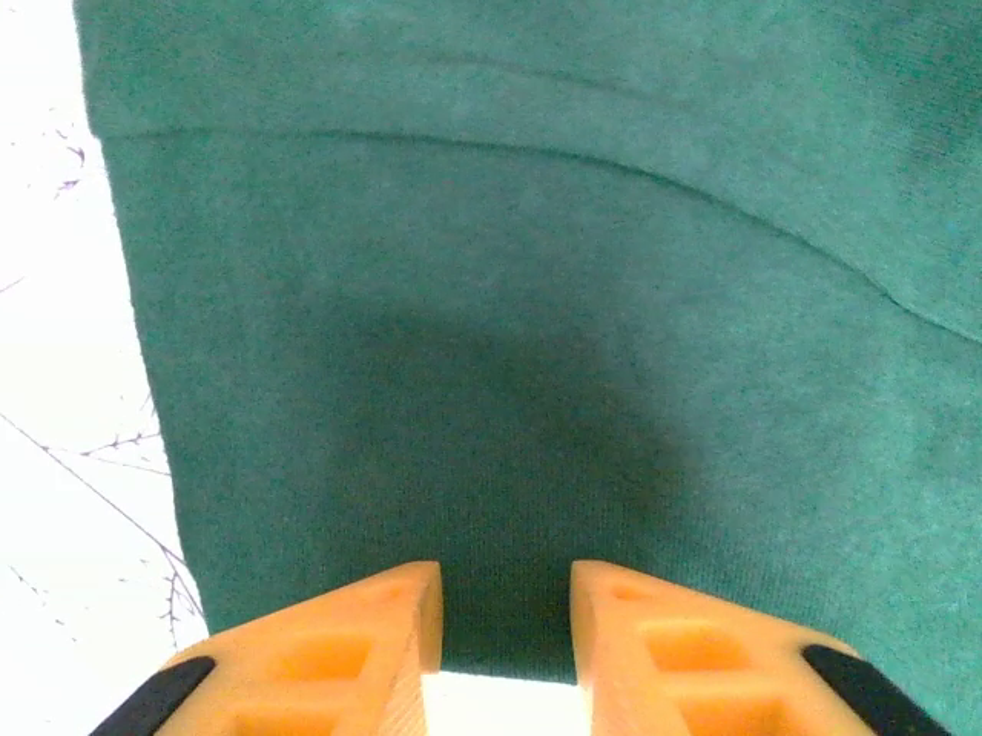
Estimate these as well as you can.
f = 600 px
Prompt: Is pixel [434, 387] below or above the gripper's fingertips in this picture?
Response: above

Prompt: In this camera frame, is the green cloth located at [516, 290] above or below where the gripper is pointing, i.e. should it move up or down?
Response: up

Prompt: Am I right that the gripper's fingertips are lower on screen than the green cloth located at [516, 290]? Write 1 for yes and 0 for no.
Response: 1

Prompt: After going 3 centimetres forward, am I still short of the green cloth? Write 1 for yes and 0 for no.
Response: 0

